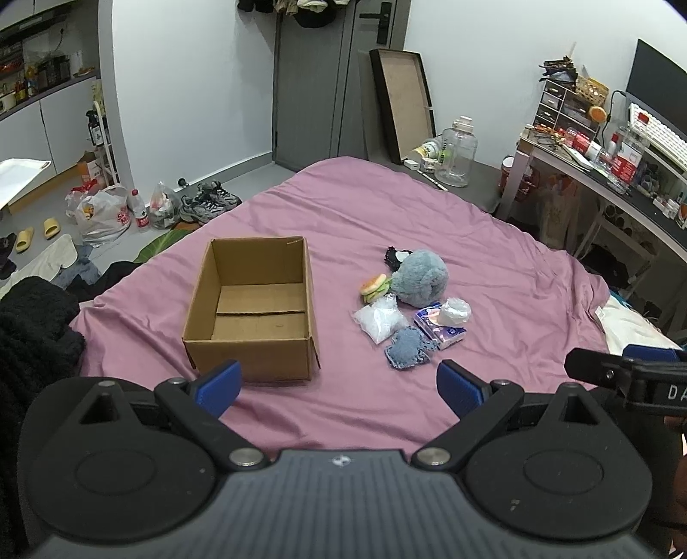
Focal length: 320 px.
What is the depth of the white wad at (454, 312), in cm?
45.2
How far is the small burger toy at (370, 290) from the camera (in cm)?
49.3
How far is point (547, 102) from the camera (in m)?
0.730
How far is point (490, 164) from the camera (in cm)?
112.7
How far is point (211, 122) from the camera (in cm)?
138.1
